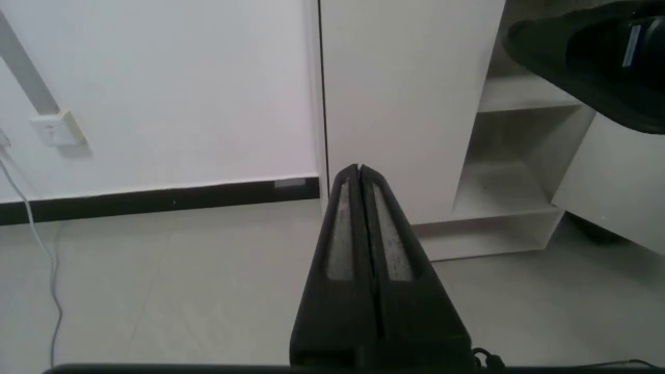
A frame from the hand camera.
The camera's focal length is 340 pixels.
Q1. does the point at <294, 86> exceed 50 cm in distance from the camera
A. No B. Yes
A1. B.

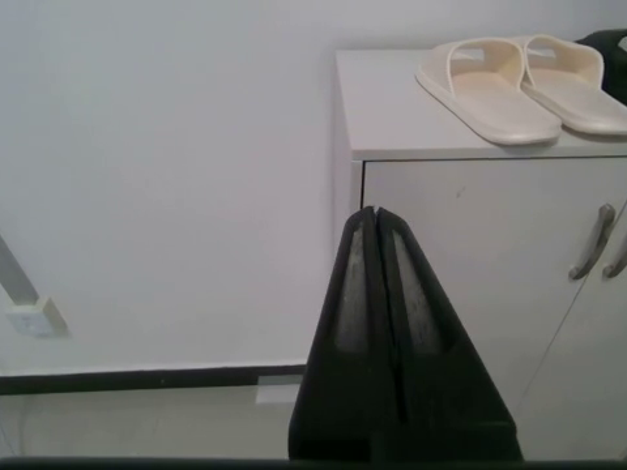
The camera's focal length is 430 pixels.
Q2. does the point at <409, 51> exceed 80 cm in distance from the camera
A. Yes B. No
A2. B.

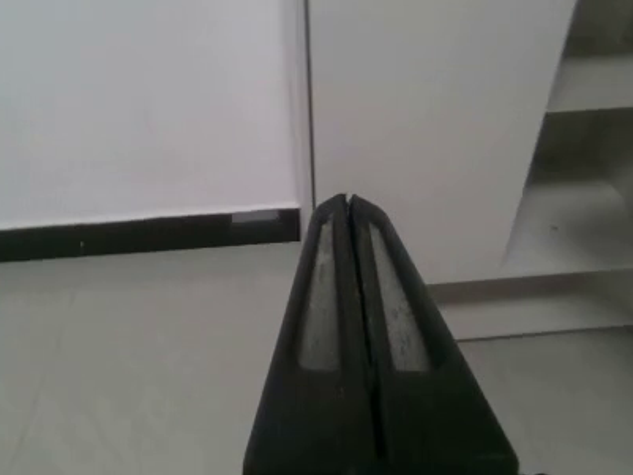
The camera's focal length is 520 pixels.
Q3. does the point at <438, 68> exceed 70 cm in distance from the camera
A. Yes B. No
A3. B.

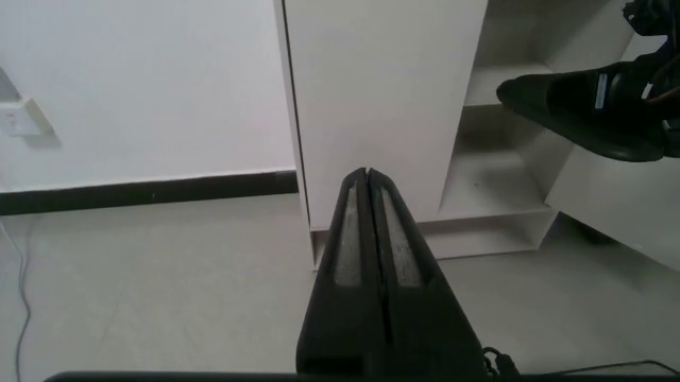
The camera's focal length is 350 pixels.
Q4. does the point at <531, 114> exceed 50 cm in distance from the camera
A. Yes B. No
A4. B.

